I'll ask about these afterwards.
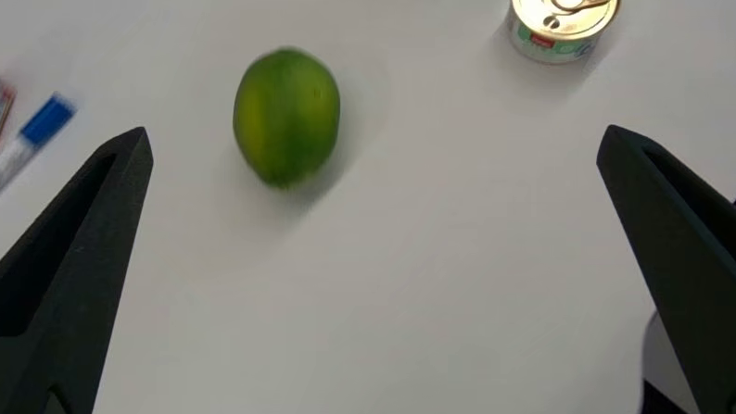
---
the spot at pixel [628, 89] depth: 379mm
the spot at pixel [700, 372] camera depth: 96mm
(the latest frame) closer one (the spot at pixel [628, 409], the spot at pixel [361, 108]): the spot at pixel [628, 409]
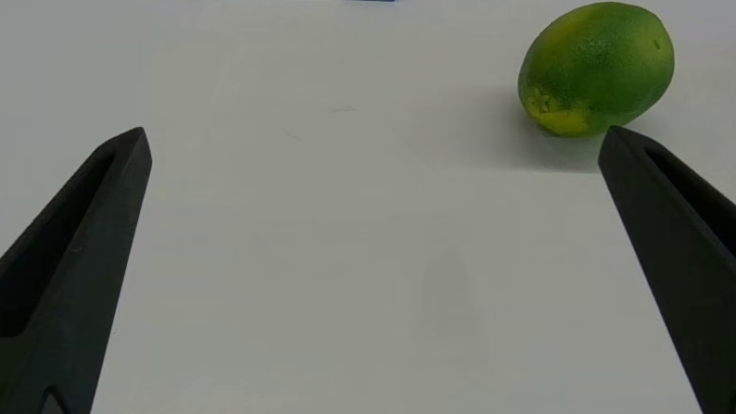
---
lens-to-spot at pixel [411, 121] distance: 313mm
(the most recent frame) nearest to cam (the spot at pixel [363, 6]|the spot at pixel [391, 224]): the spot at pixel [391, 224]
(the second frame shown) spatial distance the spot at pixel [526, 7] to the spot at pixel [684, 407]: 304mm
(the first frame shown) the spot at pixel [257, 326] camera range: 361mm
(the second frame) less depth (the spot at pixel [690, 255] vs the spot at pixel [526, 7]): the spot at pixel [690, 255]
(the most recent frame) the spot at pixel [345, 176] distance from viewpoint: 278mm
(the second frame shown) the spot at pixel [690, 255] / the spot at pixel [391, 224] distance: 167mm
